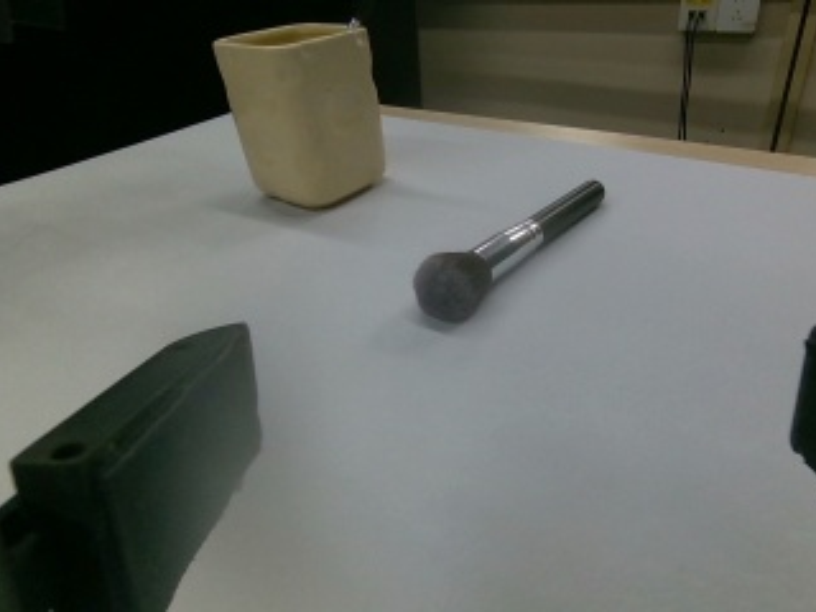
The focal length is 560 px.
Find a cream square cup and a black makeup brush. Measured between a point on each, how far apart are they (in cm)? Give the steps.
Cream square cup: at (297, 70), depth ~ 33.4 cm
Black makeup brush: at (457, 274), depth ~ 25.8 cm
Difference in the image plane ~ 16.2 cm
Depth difference = 33.4 - 25.8 = 7.6 cm
Distance = sqrt(difference in the image plane**2 + depth difference**2) = sqrt(16.2**2 + 7.6**2) = 17.9 cm
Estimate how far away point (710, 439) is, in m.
0.20
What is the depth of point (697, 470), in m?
0.19
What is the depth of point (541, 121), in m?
1.64
